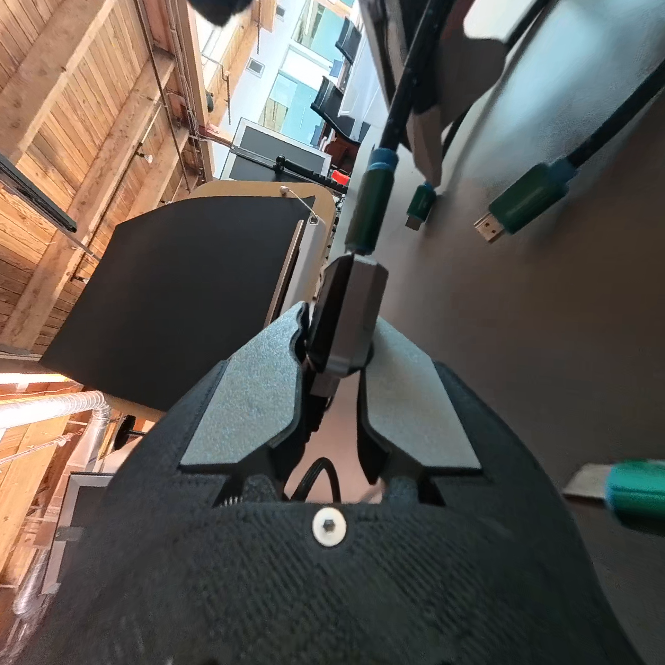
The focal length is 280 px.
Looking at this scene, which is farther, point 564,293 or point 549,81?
point 549,81

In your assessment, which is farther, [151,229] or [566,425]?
[151,229]

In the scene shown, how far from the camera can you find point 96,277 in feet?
1.636

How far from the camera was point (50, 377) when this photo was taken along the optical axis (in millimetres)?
2892

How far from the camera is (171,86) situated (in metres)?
4.526

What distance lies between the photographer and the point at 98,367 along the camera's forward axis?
359mm

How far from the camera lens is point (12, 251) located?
9.604ft

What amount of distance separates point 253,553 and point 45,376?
12.917ft

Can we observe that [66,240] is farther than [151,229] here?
Yes

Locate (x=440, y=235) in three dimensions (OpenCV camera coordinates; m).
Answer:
(0.088, -0.080, 0.229)

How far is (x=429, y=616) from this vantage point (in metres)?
0.040

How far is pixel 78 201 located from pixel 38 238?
684 mm

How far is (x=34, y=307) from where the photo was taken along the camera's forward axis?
126.86 inches

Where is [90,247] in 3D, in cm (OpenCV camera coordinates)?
(-353.8, -124.0, 408.6)

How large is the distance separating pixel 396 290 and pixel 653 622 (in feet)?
0.773

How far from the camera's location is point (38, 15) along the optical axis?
2.465m

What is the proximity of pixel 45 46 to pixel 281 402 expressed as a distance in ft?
14.447
